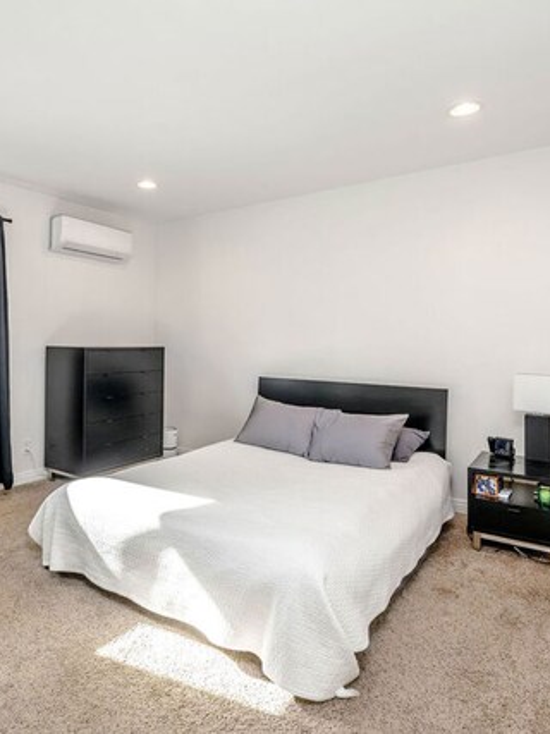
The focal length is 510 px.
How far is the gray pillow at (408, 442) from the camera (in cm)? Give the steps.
Endpoints: (412, 427), (403, 462)
True span ≈ 23.9 cm
Span in the image = sqrt((412 - 403)^2 + (462 - 427)^2) = 36 px
Depth = focal length * true span / span in the image = 510 * 23.9 / 36 = 338.6 cm
